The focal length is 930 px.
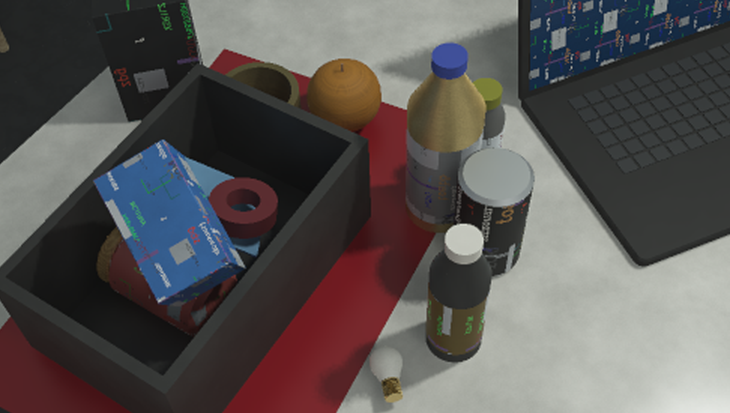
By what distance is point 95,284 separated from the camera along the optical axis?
0.901 meters

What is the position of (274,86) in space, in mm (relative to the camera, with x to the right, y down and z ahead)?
(-102, -134, 1035)

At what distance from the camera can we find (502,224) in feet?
2.724

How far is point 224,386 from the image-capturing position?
2.632ft

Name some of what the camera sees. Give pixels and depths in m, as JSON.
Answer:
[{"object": "bottle", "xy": [458, 295], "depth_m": 0.758}, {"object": "can", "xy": [496, 201], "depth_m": 0.807}, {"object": "laptop", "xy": [694, 57], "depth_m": 1.051}]

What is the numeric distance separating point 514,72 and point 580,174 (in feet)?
0.543

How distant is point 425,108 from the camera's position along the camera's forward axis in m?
0.814

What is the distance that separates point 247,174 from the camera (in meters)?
0.983

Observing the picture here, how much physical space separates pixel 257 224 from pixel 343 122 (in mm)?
189

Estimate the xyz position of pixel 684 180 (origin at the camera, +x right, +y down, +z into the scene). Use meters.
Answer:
(0.316, -0.025, 0.952)

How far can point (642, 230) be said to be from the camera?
918mm

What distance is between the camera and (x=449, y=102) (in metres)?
0.804

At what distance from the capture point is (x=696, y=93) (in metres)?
1.019
